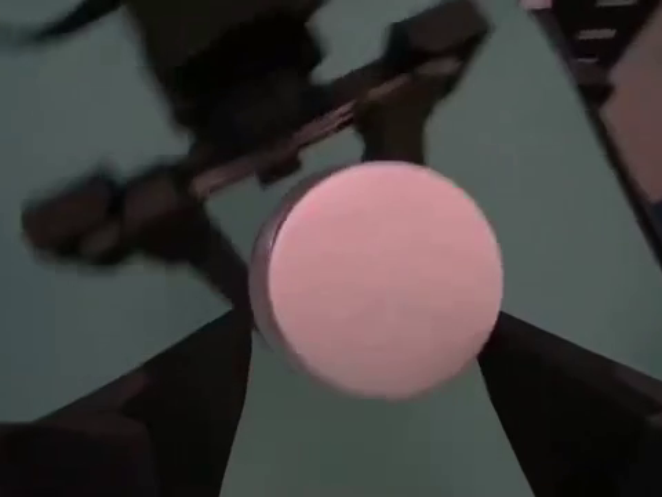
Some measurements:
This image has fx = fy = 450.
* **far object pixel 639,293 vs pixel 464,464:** pixel 639,293
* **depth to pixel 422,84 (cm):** 16.8
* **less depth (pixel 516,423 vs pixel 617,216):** pixel 516,423
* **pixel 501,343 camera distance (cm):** 9.2
